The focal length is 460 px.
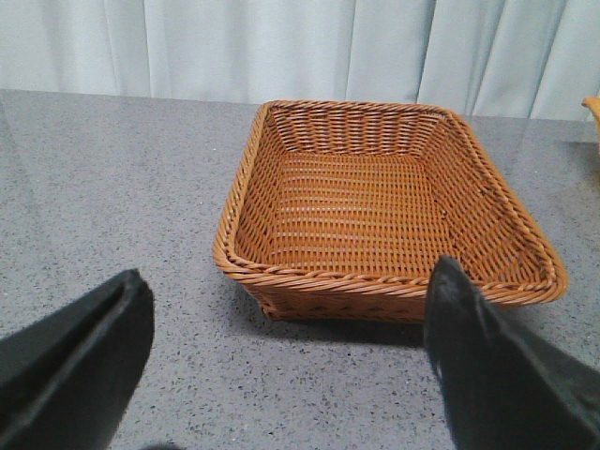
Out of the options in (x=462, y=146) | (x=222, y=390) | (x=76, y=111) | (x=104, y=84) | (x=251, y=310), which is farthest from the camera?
(x=104, y=84)

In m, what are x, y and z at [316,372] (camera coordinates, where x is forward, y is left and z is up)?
(0.313, -0.011, -0.114)

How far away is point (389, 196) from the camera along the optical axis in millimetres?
503

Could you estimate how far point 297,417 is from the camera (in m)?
0.284

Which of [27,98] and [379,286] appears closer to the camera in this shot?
[379,286]

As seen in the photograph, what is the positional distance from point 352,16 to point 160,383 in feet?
1.860

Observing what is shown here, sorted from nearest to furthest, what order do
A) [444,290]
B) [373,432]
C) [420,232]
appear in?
1. [444,290]
2. [373,432]
3. [420,232]

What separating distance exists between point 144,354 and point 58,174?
49.9 cm

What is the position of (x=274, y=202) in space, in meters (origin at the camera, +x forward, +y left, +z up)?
(0.466, 0.027, 0.001)

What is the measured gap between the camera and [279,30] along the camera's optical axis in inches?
27.49

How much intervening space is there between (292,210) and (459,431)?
384 millimetres

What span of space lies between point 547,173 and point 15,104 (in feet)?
2.524

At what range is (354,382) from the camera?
307mm

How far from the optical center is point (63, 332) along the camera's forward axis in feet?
0.245

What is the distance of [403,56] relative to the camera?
27.83 inches

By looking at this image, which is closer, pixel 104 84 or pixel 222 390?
pixel 222 390

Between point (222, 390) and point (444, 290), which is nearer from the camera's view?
point (444, 290)

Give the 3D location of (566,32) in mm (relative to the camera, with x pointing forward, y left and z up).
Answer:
(684, -392, 254)

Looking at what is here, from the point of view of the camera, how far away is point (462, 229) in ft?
1.414

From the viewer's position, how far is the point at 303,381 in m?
0.307

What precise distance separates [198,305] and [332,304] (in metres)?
0.111

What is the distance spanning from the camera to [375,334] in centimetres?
34.4

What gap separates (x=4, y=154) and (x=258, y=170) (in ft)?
1.140
